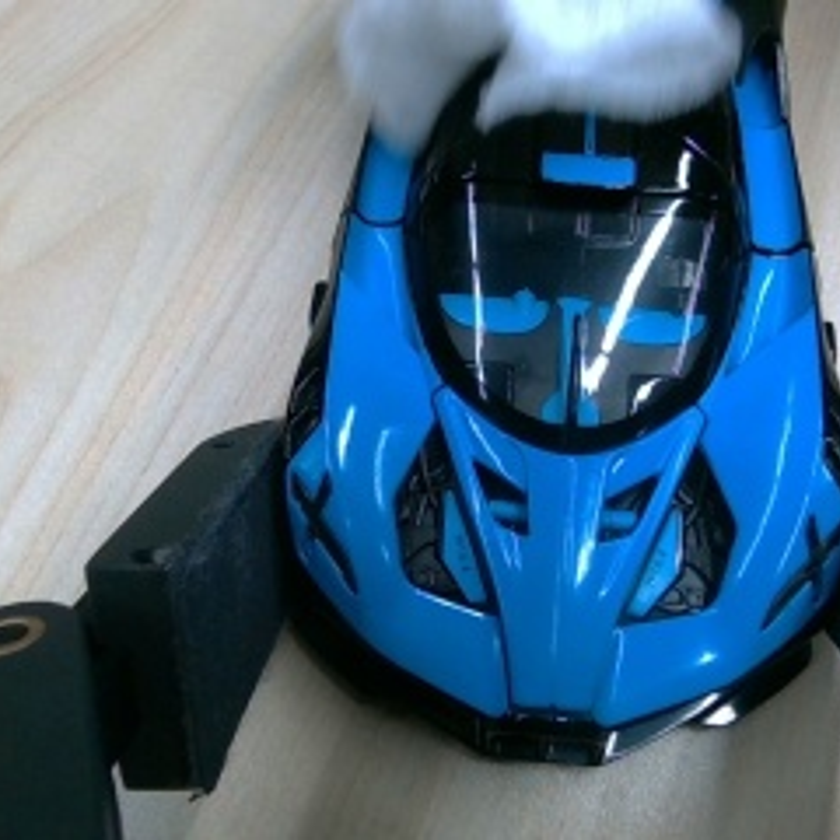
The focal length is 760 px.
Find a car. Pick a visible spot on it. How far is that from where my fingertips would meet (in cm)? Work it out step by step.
Where the fingertips would meet: pixel (544, 470), depth ≈ 11.4 cm
Car: pixel (568, 439), depth ≈ 7.8 cm
Ahead = object depth - fingertip depth = 7.8 - 11.4 = -3.6 cm
Right of the fingertips ≈ 0.0 cm
Down from the fingertips ≈ -0.6 cm
Total distance = √(ahead² + right² + down²) = √((-3.6)² + 0.0² + (-0.6)²) = 3.6 cm
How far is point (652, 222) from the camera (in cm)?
8.5
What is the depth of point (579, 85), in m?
0.088
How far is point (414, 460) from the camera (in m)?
0.079
